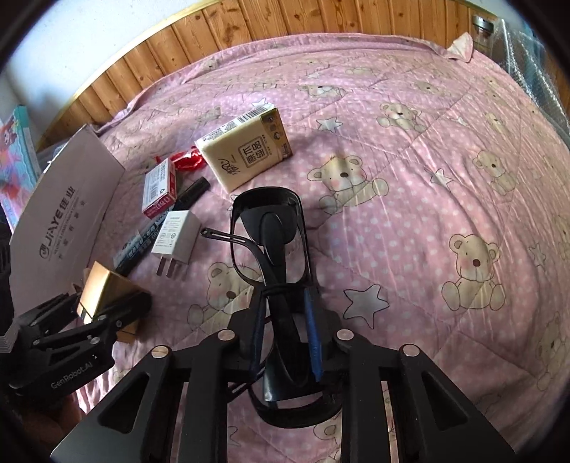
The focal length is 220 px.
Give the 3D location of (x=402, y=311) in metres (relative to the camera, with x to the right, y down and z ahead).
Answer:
(0.073, 0.045, 0.113)

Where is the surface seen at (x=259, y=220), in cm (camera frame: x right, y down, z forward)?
(-1.4, -1.0, 13.8)

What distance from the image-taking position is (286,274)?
0.130m

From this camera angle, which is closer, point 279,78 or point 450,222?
point 450,222

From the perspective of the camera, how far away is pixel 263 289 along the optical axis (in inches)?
4.46

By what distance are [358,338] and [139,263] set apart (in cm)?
20.4

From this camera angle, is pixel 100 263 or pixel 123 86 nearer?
pixel 100 263

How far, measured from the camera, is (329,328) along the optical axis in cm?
8.2

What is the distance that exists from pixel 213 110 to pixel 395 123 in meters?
0.276

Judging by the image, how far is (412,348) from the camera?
0.211 feet

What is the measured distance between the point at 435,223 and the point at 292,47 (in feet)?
1.741

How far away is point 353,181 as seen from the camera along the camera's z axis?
16.9cm

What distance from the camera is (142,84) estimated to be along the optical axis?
1.467 ft

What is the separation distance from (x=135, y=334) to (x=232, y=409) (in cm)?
10.5

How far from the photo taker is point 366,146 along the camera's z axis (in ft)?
0.608

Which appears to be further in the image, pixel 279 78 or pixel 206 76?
pixel 206 76

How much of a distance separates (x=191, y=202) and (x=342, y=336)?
7.02 inches

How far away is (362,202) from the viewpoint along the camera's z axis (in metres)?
0.157

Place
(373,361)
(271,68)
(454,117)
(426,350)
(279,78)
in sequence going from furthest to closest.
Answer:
(271,68) > (279,78) > (454,117) > (426,350) > (373,361)

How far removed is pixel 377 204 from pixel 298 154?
0.091 metres

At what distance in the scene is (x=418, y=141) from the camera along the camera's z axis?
0.575 ft

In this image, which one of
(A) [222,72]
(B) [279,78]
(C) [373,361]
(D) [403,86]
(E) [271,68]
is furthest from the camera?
(A) [222,72]

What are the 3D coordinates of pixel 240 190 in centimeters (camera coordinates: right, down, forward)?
(-3.8, -4.1, 19.5)
